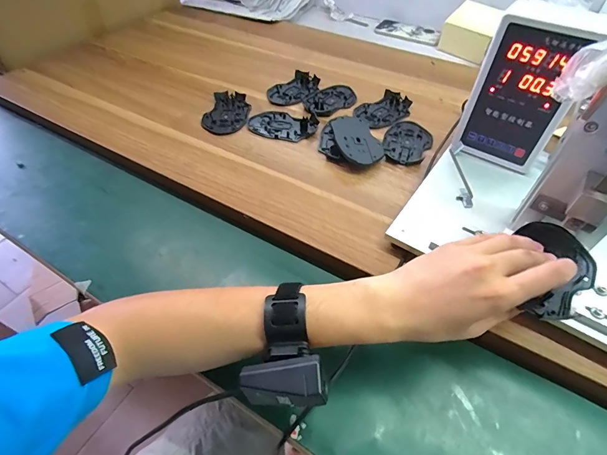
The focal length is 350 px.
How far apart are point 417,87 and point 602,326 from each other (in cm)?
49.6

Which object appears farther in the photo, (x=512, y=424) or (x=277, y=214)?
(x=277, y=214)

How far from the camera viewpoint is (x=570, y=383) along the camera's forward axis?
0.330 metres

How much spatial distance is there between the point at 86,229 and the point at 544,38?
611 mm

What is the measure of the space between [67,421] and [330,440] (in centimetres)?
21.3

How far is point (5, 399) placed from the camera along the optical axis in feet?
0.703

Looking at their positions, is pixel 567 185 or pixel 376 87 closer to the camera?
pixel 567 185

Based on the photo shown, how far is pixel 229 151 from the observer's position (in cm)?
54.3

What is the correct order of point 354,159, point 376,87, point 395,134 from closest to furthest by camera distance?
point 354,159
point 395,134
point 376,87

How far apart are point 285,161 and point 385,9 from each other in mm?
741

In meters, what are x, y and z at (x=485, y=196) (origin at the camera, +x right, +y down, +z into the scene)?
(0.233, -0.040, 0.444)

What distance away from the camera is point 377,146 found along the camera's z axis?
0.531m

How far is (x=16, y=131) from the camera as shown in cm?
62.3

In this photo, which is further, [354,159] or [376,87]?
[376,87]

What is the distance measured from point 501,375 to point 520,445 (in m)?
0.059

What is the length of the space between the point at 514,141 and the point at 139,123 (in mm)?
574

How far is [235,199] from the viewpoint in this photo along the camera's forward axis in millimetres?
476

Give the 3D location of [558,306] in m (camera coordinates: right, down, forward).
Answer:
(0.224, 0.069, 0.305)

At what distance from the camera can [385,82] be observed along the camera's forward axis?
67.2 centimetres

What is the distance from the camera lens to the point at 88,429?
97.6cm

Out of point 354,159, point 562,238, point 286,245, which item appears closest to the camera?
point 562,238

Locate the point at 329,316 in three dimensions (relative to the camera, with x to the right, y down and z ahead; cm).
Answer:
(2.2, 7.6, 29.4)

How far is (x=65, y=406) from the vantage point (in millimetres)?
243
